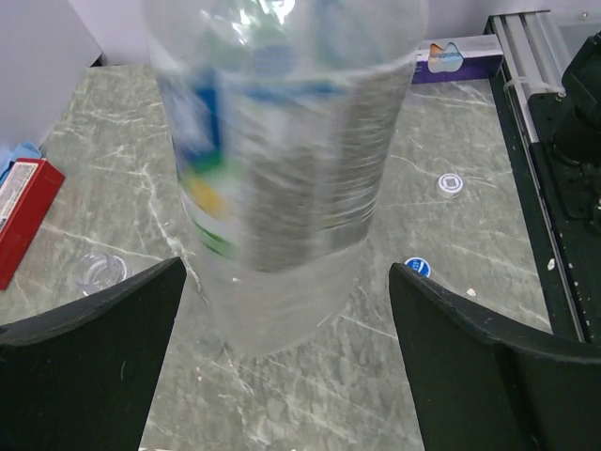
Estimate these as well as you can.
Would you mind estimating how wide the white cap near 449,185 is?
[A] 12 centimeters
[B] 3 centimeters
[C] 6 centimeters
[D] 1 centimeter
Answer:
[B] 3 centimeters
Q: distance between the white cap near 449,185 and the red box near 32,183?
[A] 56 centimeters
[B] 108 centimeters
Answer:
[A] 56 centimeters
